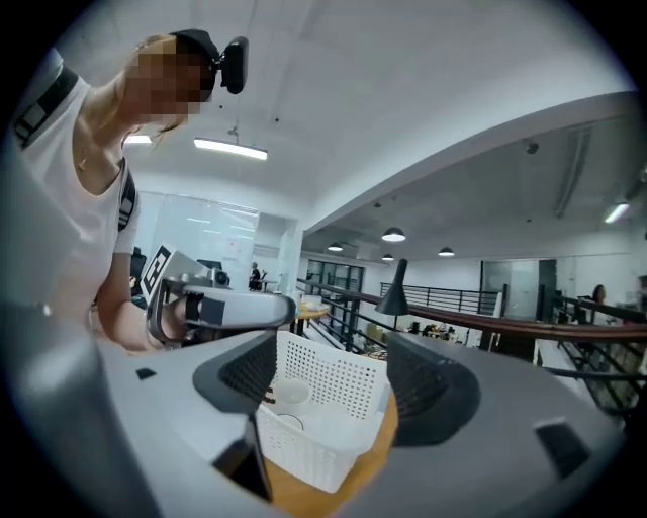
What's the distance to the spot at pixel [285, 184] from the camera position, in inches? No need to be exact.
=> approx. 129 in
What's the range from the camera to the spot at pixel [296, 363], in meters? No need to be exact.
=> approx. 0.41 m
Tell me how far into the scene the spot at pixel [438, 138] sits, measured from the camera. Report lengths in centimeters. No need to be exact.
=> approx. 87 cm
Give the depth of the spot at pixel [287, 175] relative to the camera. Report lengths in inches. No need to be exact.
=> approx. 128 in
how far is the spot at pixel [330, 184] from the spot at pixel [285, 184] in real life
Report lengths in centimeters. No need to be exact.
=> approx. 123 cm
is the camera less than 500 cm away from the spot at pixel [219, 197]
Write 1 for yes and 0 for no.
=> 1
